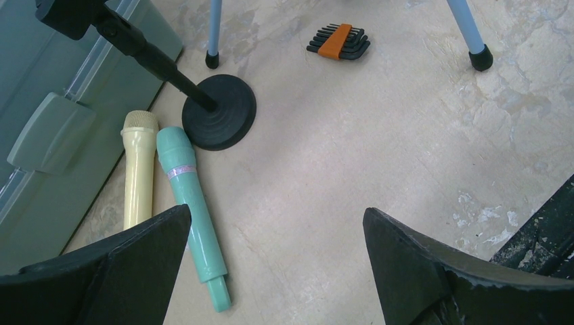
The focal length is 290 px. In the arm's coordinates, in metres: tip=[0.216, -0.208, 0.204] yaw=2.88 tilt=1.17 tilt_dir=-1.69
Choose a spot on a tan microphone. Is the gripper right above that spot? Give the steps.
Tan microphone: pixel (140, 125)
Going straight down, the gripper lands at: (337, 236)
Offset right in the image ≈ -0.251 m
Offset up in the image ≈ 0.146 m
Image right, in the arm's axes = (cos(yaw), sin(yaw)) = (cos(2.88), sin(2.88)) = (-0.966, 0.259)
Image up, in the arm's axes = (-sin(yaw), cos(yaw)) = (-0.259, -0.966)
Move = offset right · image right + offset up · image up = -0.251 · (-0.966, 0.259) + 0.146 · (-0.259, -0.966) = (0.205, -0.206) m
New position = tip + move = (0.216, -0.208) + (0.205, -0.206) = (0.421, -0.414) m
Length of the move = √(0.205² + (-0.206)²) = 0.291 m
Lined up (within 0.02 m)? 0.291 ≥ 0.02, so no
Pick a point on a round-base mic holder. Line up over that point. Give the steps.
Round-base mic holder: pixel (216, 128)
Going straight down, the gripper lands at: (337, 236)
Offset right in the image ≈ -0.150 m
Offset up in the image ≈ 0.139 m
Image right, in the arm's axes = (cos(yaw), sin(yaw)) = (cos(2.88), sin(2.88)) = (-0.966, 0.259)
Image up, in the arm's axes = (-sin(yaw), cos(yaw)) = (-0.259, -0.966)
Move = offset right · image right + offset up · image up = -0.150 · (-0.966, 0.259) + 0.139 · (-0.259, -0.966) = (0.109, -0.173) m
New position = tip + move = (0.216, -0.208) + (0.109, -0.173) = (0.325, -0.381) m
Length of the move = √(0.109² + (-0.173)²) = 0.204 m
Lined up before the move (within 0.02 m)? 0.204 ≥ 0.02, so no
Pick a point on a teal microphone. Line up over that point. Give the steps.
Teal microphone: pixel (176, 154)
Going straight down, the gripper lands at: (337, 236)
Offset right in the image ≈ -0.192 m
Offset up in the image ≈ 0.101 m
Image right, in the arm's axes = (cos(yaw), sin(yaw)) = (cos(2.88), sin(2.88)) = (-0.966, 0.259)
Image up, in the arm's axes = (-sin(yaw), cos(yaw)) = (-0.259, -0.966)
Move = offset right · image right + offset up · image up = -0.192 · (-0.966, 0.259) + 0.101 · (-0.259, -0.966) = (0.159, -0.147) m
New position = tip + move = (0.216, -0.208) + (0.159, -0.147) = (0.375, -0.355) m
Length of the move = √(0.159² + (-0.147)²) = 0.217 m
Lined up before the move (within 0.02 m)? 0.217 ≥ 0.02, so no
